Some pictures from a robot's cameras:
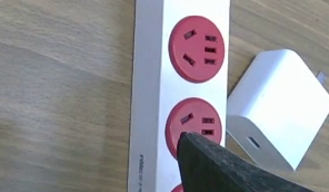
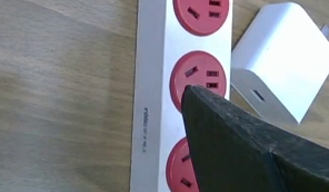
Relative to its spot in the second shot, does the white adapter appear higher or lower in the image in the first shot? lower
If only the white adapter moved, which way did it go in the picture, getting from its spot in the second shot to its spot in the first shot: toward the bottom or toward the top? toward the bottom
